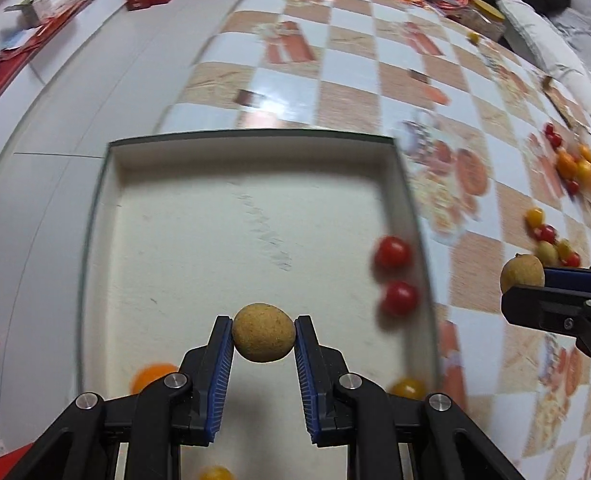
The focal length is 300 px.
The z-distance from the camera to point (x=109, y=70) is 102.9 cm.
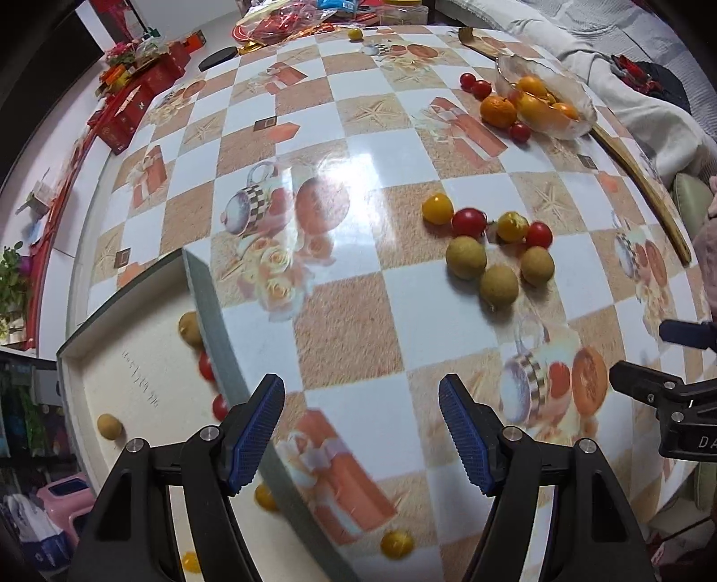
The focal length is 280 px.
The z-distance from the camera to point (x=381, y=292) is 17.9 cm.
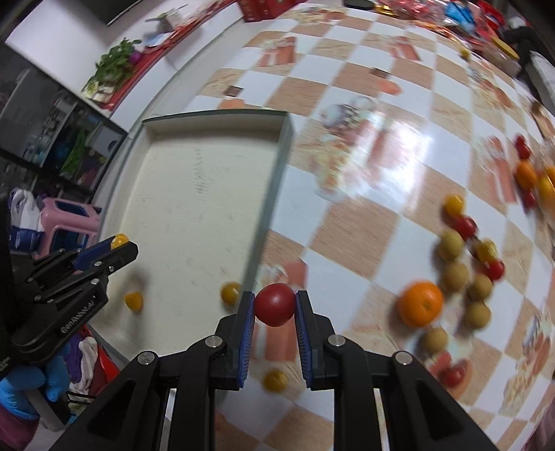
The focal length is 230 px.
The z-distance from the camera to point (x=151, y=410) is 3.8 cm.
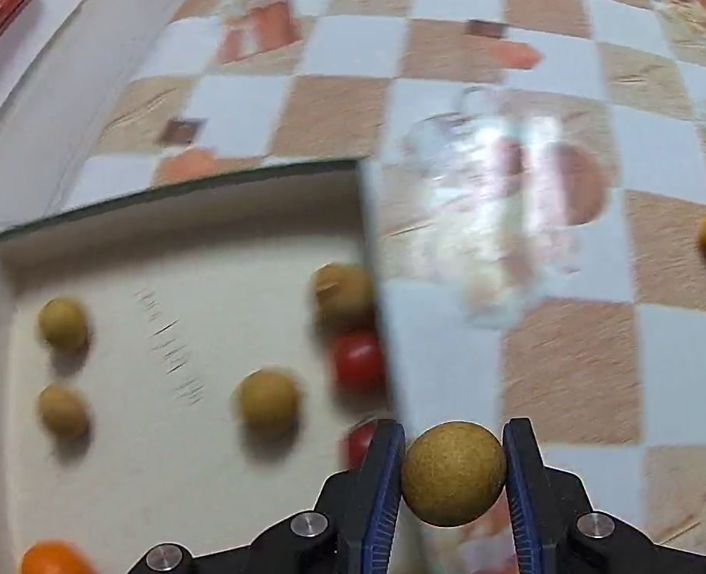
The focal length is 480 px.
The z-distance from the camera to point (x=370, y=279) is 18.9 cm.
